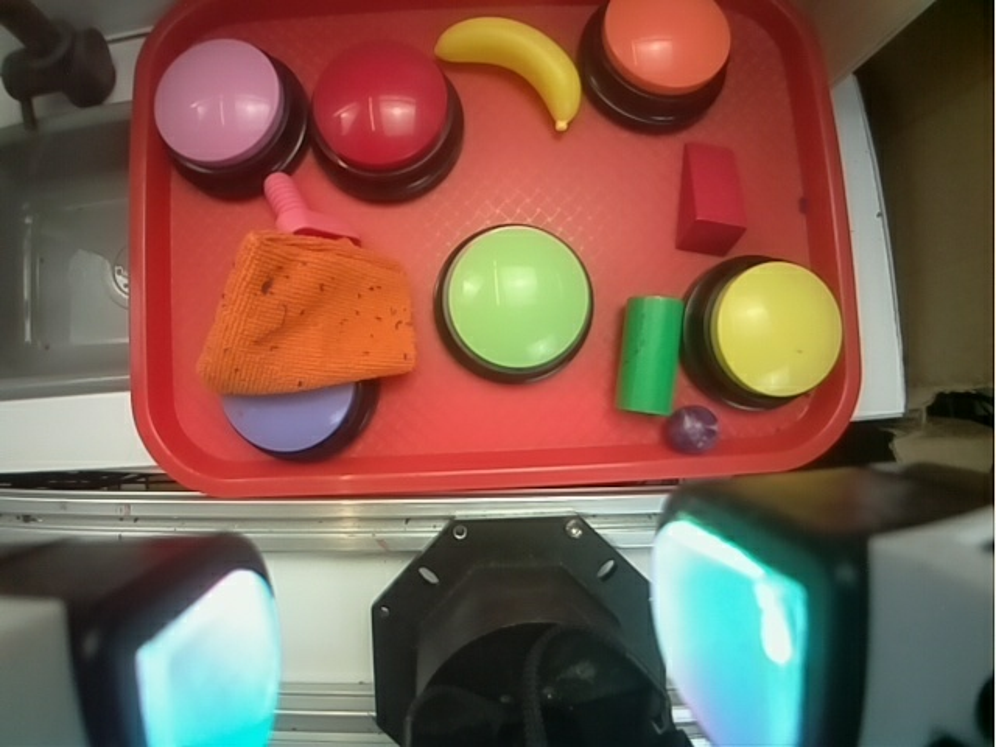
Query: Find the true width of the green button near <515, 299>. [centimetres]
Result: Approximately 8.2 cm
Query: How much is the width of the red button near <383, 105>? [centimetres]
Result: Approximately 7.3 cm
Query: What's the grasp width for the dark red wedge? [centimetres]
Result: Approximately 3.4 cm
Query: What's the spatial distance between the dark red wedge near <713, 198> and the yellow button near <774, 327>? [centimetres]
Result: Approximately 7.8 cm
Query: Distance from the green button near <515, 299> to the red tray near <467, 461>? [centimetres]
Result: Approximately 9.3 cm
